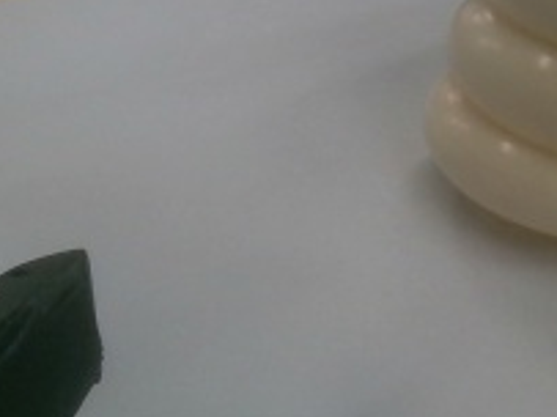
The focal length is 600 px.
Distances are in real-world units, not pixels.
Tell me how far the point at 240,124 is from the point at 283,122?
0.021 meters

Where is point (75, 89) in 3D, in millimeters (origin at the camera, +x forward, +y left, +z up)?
(302, 100, 59)

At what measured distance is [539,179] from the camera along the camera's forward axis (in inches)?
7.95

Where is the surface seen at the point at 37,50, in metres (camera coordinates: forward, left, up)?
(0.329, 0.129, 0.084)

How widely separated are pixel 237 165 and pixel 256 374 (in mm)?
107

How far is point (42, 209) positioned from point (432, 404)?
0.525ft

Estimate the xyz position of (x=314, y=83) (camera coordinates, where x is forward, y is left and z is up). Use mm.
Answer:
(321, -19, 66)

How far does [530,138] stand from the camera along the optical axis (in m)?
0.197

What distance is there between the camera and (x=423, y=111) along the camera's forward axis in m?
0.304

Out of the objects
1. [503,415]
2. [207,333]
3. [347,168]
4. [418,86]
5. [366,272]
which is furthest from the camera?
[418,86]

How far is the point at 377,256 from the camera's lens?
222mm

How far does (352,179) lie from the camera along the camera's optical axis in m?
0.258

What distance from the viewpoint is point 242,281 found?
210mm

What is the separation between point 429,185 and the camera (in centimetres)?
25.7

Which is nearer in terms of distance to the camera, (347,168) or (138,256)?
(138,256)

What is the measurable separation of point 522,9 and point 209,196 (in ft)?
0.436

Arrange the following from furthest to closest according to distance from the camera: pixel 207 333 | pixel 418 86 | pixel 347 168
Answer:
1. pixel 418 86
2. pixel 347 168
3. pixel 207 333

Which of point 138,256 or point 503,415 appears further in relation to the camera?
point 138,256

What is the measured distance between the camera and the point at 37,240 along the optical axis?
0.726 feet

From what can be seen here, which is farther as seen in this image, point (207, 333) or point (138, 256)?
point (138, 256)

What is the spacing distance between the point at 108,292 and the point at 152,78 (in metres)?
0.146

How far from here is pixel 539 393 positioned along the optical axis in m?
0.178

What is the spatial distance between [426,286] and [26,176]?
6.52 inches
